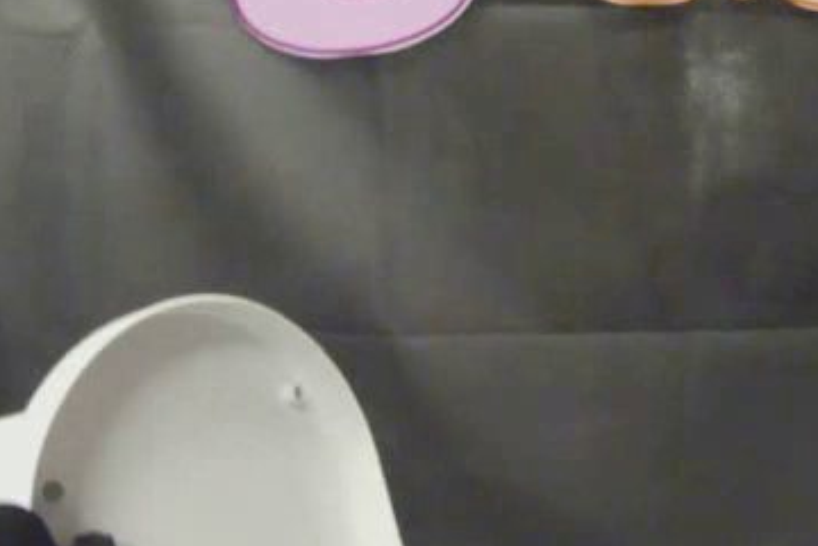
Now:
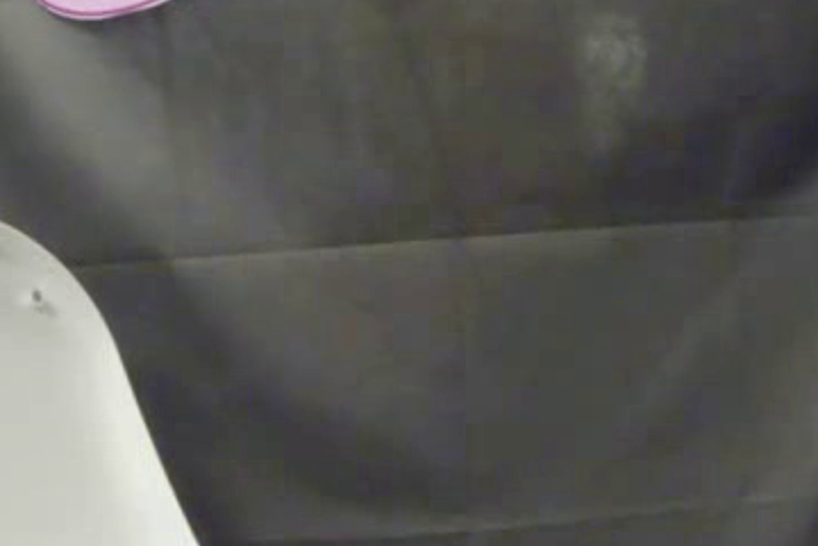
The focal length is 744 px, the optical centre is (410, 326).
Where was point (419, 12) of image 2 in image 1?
[676, 92]
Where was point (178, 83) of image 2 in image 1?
[409, 139]
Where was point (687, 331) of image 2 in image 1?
out of view
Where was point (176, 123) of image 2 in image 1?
[411, 185]
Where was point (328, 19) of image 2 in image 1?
[579, 88]
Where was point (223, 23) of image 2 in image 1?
[463, 79]
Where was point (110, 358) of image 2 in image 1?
[367, 461]
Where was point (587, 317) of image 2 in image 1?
[803, 414]
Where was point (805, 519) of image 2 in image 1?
out of view
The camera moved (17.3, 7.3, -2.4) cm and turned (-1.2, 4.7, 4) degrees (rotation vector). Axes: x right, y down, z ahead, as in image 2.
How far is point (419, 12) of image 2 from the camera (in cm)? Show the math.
Same point in image 1: (676, 92)
Lens distortion: too large to triangulate
Depth: about 67.4 cm
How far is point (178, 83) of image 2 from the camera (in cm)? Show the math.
Same point in image 1: (409, 139)
Lens distortion: too large to triangulate
Depth: about 70.0 cm
